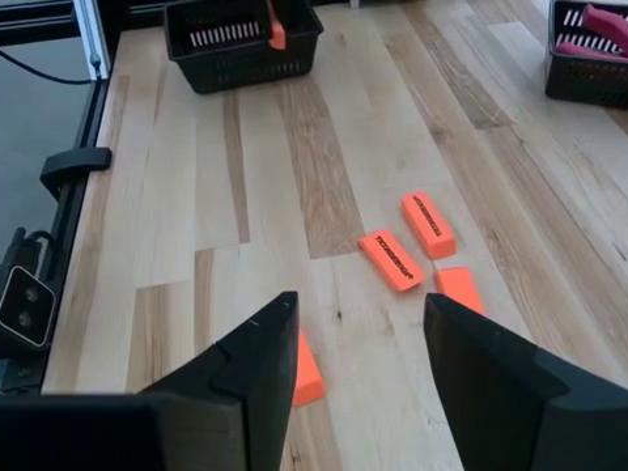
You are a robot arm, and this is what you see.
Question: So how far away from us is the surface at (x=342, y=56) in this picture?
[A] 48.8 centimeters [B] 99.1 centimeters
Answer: A

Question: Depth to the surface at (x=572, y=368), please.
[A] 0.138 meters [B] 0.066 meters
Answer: B

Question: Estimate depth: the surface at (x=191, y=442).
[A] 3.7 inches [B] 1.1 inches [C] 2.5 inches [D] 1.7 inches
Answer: D

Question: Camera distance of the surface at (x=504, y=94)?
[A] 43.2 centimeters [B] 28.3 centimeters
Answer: A

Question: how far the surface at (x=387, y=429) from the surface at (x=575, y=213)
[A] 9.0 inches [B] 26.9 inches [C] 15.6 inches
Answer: A

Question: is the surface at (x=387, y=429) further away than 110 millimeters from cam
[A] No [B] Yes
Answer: B

